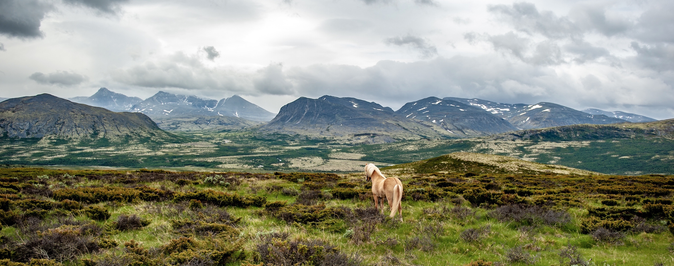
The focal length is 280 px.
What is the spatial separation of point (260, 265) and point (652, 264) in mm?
9966

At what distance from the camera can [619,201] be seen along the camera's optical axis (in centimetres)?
1512

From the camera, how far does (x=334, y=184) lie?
2325 cm

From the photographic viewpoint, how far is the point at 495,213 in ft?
39.3

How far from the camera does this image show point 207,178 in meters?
21.0

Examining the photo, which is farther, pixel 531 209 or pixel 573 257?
pixel 531 209

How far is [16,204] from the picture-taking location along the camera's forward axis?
10.5 m

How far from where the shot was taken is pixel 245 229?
9148 millimetres

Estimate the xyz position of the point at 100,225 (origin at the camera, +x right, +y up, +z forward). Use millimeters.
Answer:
(-7439, -2951, 9051)

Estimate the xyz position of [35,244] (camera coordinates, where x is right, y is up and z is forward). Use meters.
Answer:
(-7.02, -2.62, 6.72)

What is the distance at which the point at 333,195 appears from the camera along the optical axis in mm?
17021

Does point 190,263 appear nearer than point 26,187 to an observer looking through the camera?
Yes

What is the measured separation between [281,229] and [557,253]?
8328 millimetres

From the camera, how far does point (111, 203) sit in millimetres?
11962

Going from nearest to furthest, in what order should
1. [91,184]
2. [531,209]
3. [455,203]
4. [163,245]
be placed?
[163,245], [531,209], [455,203], [91,184]

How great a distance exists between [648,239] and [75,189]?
78.2 feet

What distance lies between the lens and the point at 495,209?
42.0 feet

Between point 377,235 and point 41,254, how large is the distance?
8413 millimetres

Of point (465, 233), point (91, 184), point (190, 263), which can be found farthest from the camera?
point (91, 184)

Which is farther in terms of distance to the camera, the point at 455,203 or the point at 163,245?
the point at 455,203

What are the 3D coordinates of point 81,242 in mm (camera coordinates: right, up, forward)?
(-6235, -2674, 7007)

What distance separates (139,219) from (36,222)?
252 cm

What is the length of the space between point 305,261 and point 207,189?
35.0 ft
